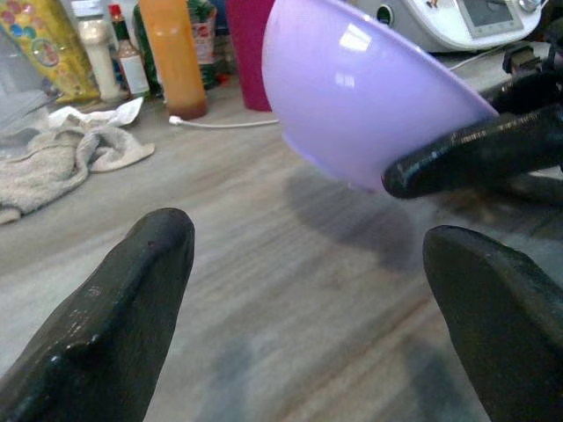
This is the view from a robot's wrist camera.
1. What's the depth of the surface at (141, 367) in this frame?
I'd estimate 2.7 inches.
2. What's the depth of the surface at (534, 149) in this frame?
I'd estimate 4.7 inches.
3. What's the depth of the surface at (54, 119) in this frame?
I'd estimate 17.7 inches.
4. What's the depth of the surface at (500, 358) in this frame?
I'd estimate 2.7 inches.
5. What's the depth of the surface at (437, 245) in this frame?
I'd estimate 3.7 inches.
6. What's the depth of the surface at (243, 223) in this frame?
I'd estimate 9.4 inches.
